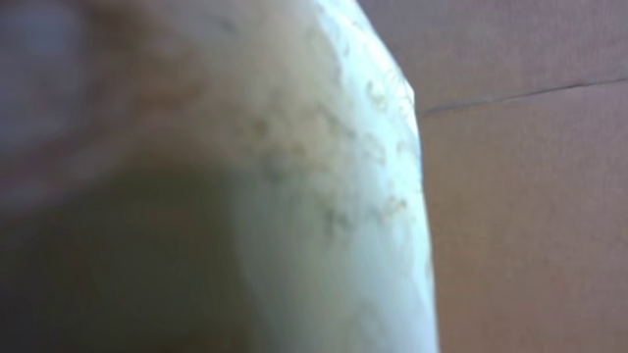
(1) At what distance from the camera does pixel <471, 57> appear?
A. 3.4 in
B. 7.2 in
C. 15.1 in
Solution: B
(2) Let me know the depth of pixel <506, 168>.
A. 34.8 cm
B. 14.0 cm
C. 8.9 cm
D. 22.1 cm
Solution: D
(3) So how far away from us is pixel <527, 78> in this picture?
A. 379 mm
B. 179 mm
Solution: B
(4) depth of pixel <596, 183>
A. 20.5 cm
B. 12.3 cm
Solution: A
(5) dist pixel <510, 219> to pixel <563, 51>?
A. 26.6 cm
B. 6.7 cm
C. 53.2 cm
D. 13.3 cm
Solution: D
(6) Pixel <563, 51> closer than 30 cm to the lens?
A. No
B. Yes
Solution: B
